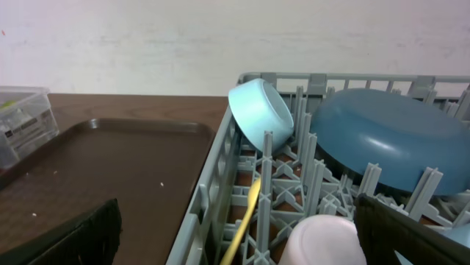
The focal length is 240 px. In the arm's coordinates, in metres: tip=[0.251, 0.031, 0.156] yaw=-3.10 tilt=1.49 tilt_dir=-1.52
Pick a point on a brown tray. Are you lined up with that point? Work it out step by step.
Brown tray: at (129, 160)
Where the gripper would land if lowered vertically: below the picture
Gap right in the picture: about -0.184 m
Gap up in the picture: about 0.255 m
Picture right, in the arm's axes = (cos(yaw), sin(yaw)) = (cos(-3.10), sin(-3.10)) = (-0.999, -0.042)
Picture up, in the arm's axes = (-sin(yaw), cos(yaw)) = (0.042, -0.999)
Move = gap right * picture right + gap up * picture up = -0.184 * (-0.999, -0.042) + 0.255 * (0.042, -0.999) = (0.195, -0.247) m
New position = tip + move = (0.251, 0.031) + (0.195, -0.247) = (0.446, -0.216) m
Distance to move = sqrt(0.195^2 + (-0.247)^2) = 0.315 m
Lined up (within 0.02 m)? 0.315 >= 0.02, so no
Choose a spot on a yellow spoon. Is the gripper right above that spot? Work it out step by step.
Yellow spoon: at (253, 192)
Where the gripper would land if lowered vertically: below the picture
Gap right in the picture: about 0.016 m
Gap up in the picture: about 0.146 m
Picture right, in the arm's axes = (cos(yaw), sin(yaw)) = (cos(-3.10), sin(-3.10)) = (-0.999, -0.042)
Picture up, in the arm's axes = (-sin(yaw), cos(yaw)) = (0.042, -0.999)
Move = gap right * picture right + gap up * picture up = 0.016 * (-0.999, -0.042) + 0.146 * (0.042, -0.999) = (-0.010, -0.147) m
New position = tip + move = (0.251, 0.031) + (-0.010, -0.147) = (0.241, -0.116) m
Distance to move = sqrt((-0.010)^2 + (-0.147)^2) = 0.147 m
Lined up (within 0.02 m)? 0.147 >= 0.02, so no
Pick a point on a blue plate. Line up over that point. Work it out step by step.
Blue plate: at (376, 126)
Where the gripper would land if lowered vertically: below the picture
Gap right in the picture: about 0.161 m
Gap up in the picture: about 0.177 m
Picture right, in the arm's axes = (cos(yaw), sin(yaw)) = (cos(-3.10), sin(-3.10)) = (-0.999, -0.042)
Picture up, in the arm's axes = (-sin(yaw), cos(yaw)) = (0.042, -0.999)
Move = gap right * picture right + gap up * picture up = 0.161 * (-0.999, -0.042) + 0.177 * (0.042, -0.999) = (-0.153, -0.184) m
New position = tip + move = (0.251, 0.031) + (-0.153, -0.184) = (0.098, -0.153) m
Distance to move = sqrt((-0.153)^2 + (-0.184)^2) = 0.239 m
Lined up already (within 0.02 m)? 0.239 >= 0.02, so no
